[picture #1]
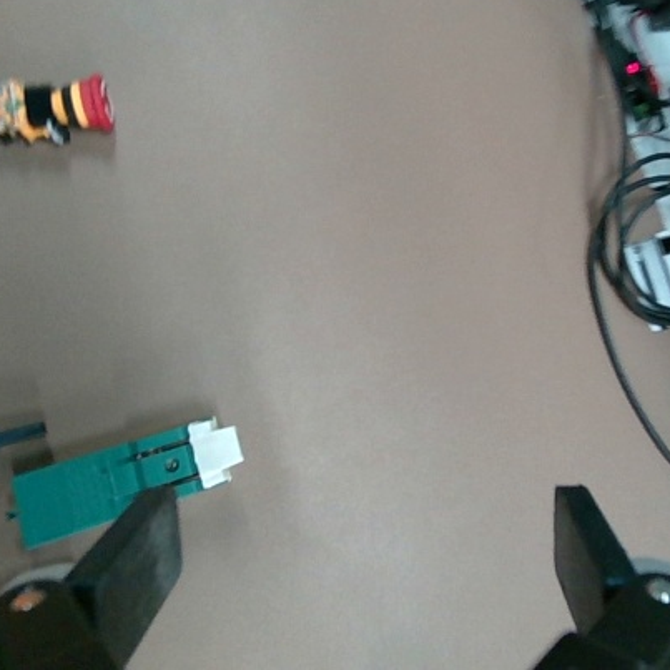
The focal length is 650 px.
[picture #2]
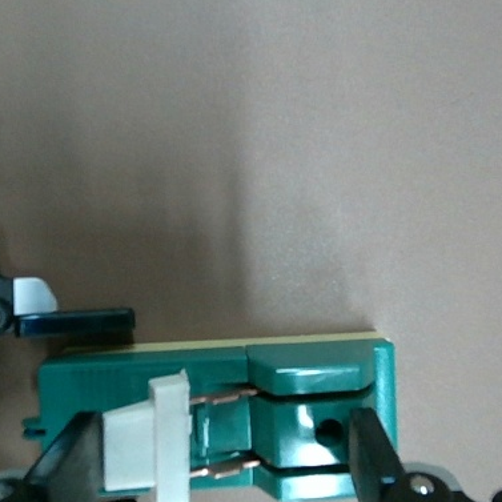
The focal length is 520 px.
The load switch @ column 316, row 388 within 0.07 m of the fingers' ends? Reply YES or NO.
YES

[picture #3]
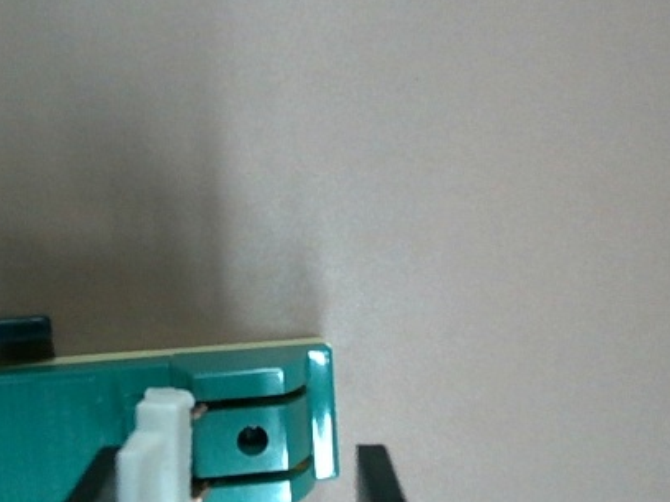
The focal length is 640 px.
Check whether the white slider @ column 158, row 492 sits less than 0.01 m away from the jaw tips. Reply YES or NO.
NO

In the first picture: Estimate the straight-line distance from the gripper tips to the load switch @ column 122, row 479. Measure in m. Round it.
0.29 m

